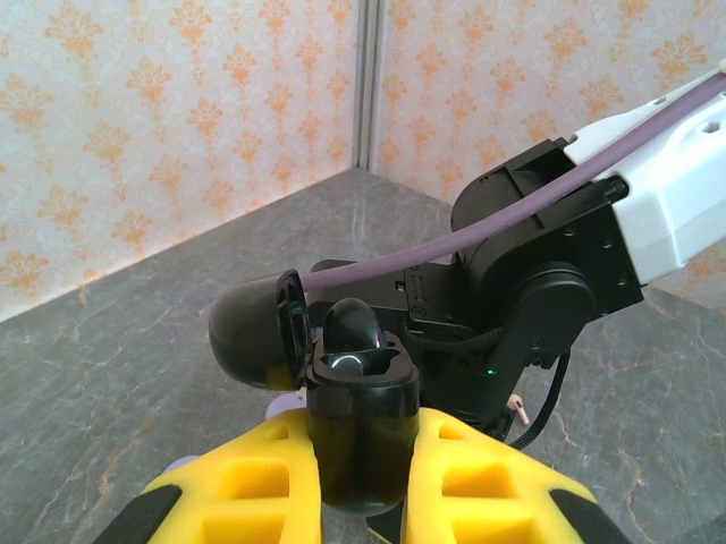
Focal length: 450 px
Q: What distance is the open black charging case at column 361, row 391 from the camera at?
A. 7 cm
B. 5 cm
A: A
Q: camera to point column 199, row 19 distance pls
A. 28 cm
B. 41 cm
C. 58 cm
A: C
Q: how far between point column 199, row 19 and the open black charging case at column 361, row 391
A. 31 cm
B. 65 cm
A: B
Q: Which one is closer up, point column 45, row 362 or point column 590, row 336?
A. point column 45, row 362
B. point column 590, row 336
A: A
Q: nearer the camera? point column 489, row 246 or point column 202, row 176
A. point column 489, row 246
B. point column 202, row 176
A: A
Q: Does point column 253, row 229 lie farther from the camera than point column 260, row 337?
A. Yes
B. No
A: A
